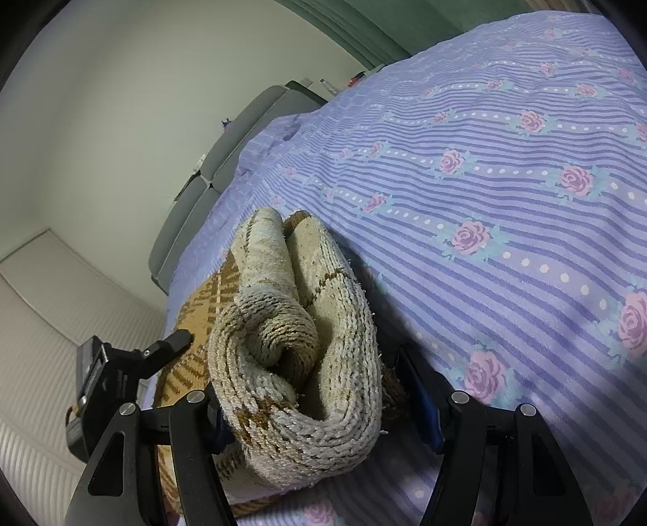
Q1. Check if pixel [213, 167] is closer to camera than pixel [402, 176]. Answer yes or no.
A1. No.

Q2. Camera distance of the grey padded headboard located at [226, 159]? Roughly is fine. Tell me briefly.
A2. About 155 cm.

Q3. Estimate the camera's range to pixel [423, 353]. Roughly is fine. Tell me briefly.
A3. 10 cm or so.

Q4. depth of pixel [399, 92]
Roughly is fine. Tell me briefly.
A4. About 27 cm.

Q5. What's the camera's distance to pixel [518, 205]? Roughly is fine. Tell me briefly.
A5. 9 cm.

